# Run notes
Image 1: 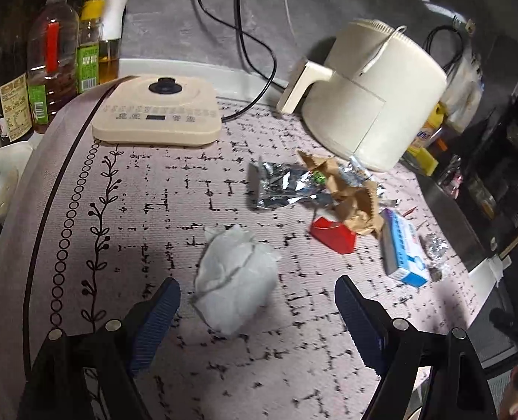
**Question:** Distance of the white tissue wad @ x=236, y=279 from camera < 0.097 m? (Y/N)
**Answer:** N

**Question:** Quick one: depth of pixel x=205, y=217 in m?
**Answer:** roughly 0.21 m

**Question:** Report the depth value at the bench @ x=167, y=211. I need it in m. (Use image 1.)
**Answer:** roughly 0.20 m

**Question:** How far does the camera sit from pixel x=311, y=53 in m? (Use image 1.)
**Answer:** roughly 0.42 m

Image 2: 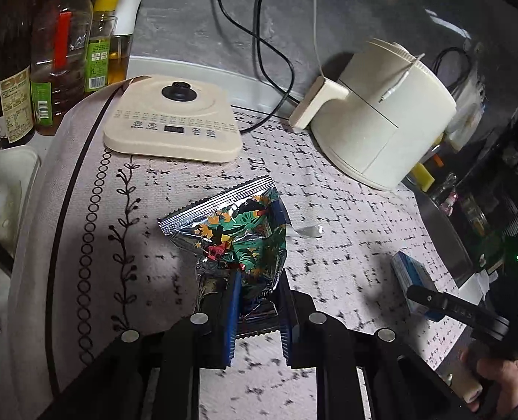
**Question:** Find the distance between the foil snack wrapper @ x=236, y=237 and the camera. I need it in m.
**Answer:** roughly 0.13 m

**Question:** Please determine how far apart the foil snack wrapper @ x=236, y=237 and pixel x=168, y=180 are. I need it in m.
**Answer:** roughly 0.14 m

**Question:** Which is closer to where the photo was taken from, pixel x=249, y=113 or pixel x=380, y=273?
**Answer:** pixel x=380, y=273

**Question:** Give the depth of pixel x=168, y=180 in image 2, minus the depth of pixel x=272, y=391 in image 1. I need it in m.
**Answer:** 0.10 m

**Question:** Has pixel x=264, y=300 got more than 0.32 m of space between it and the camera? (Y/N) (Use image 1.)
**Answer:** N

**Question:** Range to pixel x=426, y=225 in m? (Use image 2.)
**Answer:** roughly 0.47 m

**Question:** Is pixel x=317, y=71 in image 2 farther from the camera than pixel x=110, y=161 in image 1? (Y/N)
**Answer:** Y

